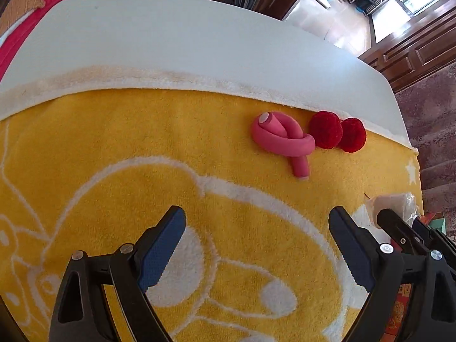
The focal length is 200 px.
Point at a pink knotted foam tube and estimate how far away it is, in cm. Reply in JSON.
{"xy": [275, 131], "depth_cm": 17.1}
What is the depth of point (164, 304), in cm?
10.5
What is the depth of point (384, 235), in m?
0.229
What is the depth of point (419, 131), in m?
0.591
